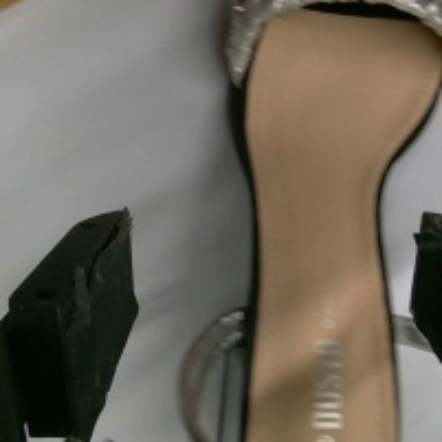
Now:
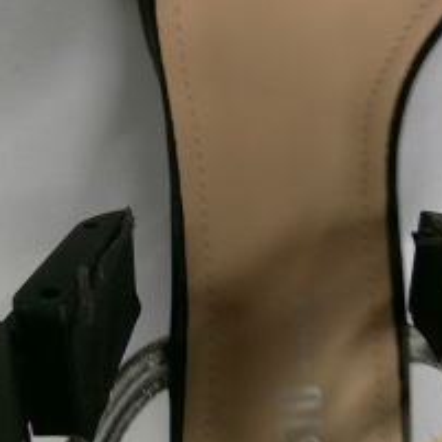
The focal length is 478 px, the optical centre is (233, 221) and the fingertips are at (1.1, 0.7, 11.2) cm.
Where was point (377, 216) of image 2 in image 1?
[369, 242]
